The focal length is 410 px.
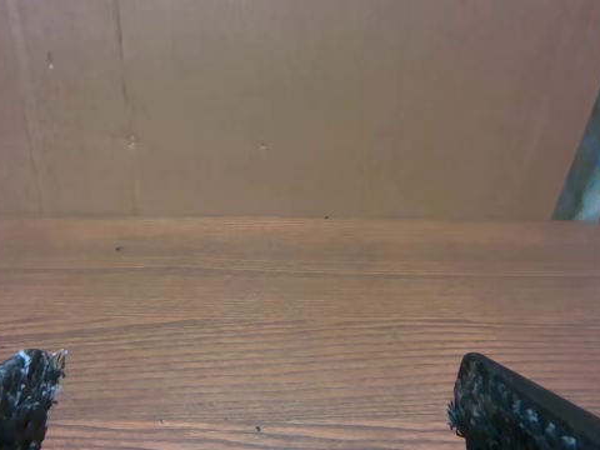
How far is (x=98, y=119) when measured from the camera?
0.551m

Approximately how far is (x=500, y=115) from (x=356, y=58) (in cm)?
22.7

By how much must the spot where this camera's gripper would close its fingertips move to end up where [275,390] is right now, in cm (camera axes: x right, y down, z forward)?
(-1.1, 9.8, 23.0)

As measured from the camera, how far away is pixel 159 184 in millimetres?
600

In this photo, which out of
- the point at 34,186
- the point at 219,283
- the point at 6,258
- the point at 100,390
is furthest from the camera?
the point at 34,186

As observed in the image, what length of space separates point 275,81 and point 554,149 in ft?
1.402

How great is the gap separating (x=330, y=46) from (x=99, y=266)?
41.4cm

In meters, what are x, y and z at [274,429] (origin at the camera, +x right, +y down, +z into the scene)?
(-0.019, 0.148, 0.292)

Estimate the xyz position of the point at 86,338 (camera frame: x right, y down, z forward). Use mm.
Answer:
(-202, 107, 365)

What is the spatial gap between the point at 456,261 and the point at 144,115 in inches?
18.24

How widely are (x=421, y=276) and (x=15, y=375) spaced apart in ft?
1.513

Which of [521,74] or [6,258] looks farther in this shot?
[521,74]

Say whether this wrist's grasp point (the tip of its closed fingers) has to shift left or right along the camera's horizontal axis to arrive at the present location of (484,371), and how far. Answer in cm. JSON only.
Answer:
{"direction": "right", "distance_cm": 4.8}

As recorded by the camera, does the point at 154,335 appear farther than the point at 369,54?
No

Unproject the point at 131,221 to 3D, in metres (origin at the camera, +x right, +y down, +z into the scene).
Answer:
(-0.257, -0.005, 0.597)

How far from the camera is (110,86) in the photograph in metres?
0.536

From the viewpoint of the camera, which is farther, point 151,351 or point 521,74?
point 521,74

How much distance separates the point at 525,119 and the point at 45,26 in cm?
67.6

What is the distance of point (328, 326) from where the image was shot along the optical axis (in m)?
0.399

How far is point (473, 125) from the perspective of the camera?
2.004 feet

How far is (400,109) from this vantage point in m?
0.590

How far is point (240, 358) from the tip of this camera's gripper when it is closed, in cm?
27.5

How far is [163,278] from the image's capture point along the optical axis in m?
0.464

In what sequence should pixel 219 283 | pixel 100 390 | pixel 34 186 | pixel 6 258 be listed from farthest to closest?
1. pixel 34 186
2. pixel 6 258
3. pixel 219 283
4. pixel 100 390

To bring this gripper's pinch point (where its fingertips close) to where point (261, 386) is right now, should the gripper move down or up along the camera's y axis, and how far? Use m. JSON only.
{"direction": "down", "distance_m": 0.096}

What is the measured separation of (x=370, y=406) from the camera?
31.6cm

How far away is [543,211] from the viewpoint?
0.682 m
